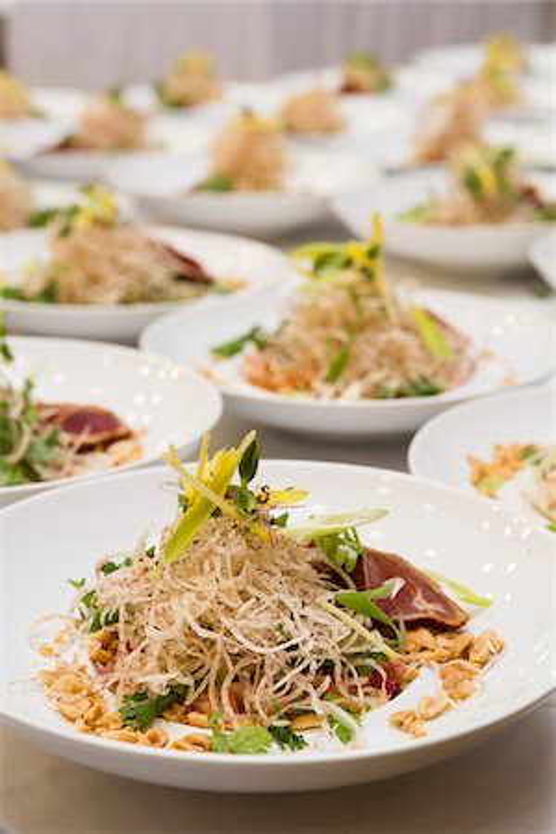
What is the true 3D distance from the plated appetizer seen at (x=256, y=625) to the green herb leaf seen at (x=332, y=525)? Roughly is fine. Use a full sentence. The plated appetizer seen at (x=256, y=625) and the green herb leaf seen at (x=332, y=525) sit about 7 centimetres from each other.
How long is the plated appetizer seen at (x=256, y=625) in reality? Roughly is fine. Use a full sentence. Lengthwise, the plated appetizer seen at (x=256, y=625) comes in at around 20 centimetres.
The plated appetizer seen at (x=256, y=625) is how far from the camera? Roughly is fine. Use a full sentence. The photo places the plated appetizer seen at (x=256, y=625) at a depth of 95 centimetres.
